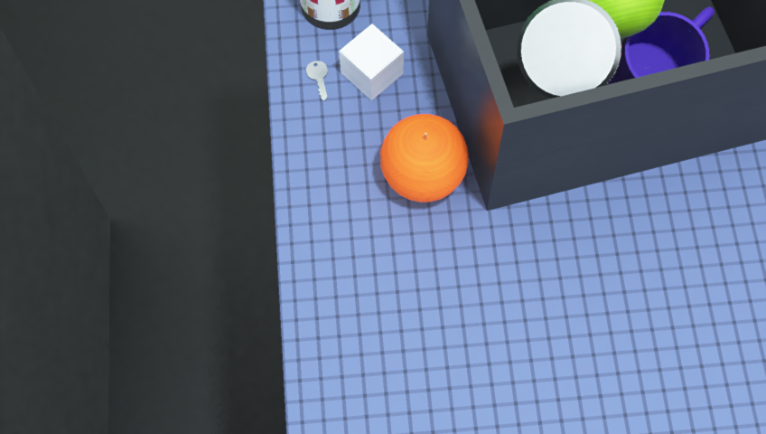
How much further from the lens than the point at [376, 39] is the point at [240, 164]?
81 centimeters
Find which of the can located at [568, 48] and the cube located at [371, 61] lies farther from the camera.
The cube
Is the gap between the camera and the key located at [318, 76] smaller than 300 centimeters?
Yes
